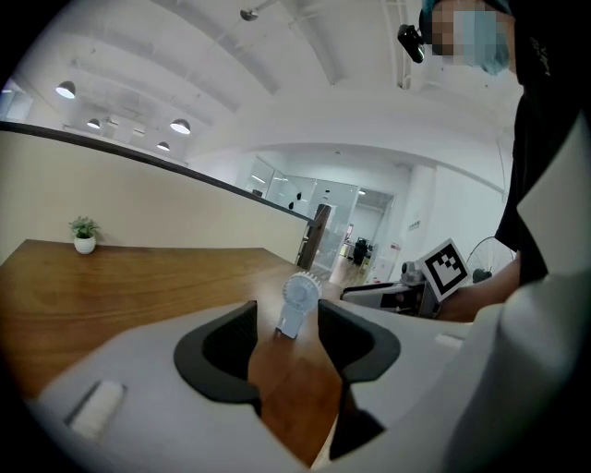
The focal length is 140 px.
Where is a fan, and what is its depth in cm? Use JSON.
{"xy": [298, 302], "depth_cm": 23.3}
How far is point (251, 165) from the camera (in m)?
3.360
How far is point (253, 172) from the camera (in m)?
3.708
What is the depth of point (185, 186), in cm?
38.7
